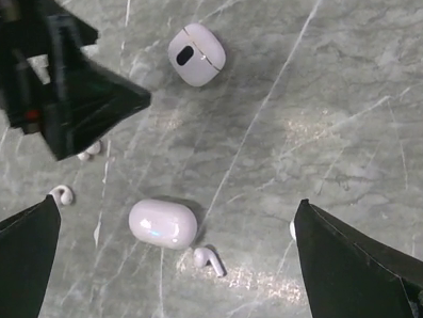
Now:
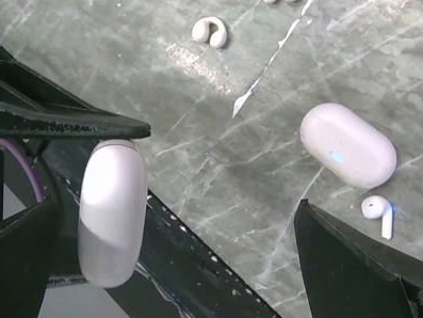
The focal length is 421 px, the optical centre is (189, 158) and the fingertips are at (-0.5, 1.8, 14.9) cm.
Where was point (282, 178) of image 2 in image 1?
[143, 272]
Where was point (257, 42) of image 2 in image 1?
[91, 187]
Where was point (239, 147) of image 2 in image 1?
[108, 266]
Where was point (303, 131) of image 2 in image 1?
[130, 227]
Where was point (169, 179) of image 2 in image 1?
out of view
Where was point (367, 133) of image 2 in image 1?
[166, 207]
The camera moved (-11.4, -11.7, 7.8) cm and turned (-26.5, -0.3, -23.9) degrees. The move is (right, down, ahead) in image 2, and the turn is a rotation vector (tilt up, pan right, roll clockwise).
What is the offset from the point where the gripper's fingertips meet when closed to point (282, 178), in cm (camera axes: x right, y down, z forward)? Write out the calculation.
Match in image 1: (143, 272)
Lens distortion: small
With the camera's turn undone = (143, 272) rotated by (26.5, 0.3, 23.9) degrees = (144, 51)
Parallax in x = 144 - 282 = -138 px
Pixels from centre = 144 - 189 = -45 px
Depth = (focal length * move right - pixels from centre * move ahead) / parallax = (421 * (-11.4) - (-45) * 7.8) / (-138) = (-4799.4 - (-351)) / (-138) = -4448.4 / (-138) = 32.2 cm
Right of the camera = (x - centre x) * depth / focal length = (282 - 189) * 32.2 / 421 = 7.1 cm
Down from the camera = (y - centre y) * depth / focal length = (178 - 158) * 32.2 / 421 = 1.5 cm
Offset = (right, down, depth) - fingertips = (7.1, 1.5, 32.2) - (-0.5, 1.8, 14.9) = (7.6, -0.3, 17.3) cm
Would closing now pinch that exact spot? no
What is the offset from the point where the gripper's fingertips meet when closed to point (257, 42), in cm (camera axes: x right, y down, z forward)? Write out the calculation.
Match in image 1: (91, 187)
Lens distortion: small
With the camera's turn undone = (91, 187) rotated by (26.5, 0.3, 23.9) degrees = (123, -59)
Parallax in x = 123 - 257 = -134 px
Pixels from centre = 123 - 189 = -66 px
Depth = (focal length * move right - pixels from centre * move ahead) / parallax = (421 * (-11.4) - (-66) * 7.8) / (-134) = (-4799.4 - (-514.8)) / (-134) = -4284.6 / (-134) = 32.0 cm
Right of the camera = (x - centre x) * depth / focal length = (257 - 189) * 32.0 / 421 = 5.2 cm
Down from the camera = (y - centre y) * depth / focal length = (42 - 158) * 32.0 / 421 = -8.8 cm
Offset = (right, down, depth) - fingertips = (5.2, -8.8, 32.0) - (-0.5, 1.8, 14.9) = (5.7, -10.6, 17.1) cm
Would closing now pinch that exact spot? no
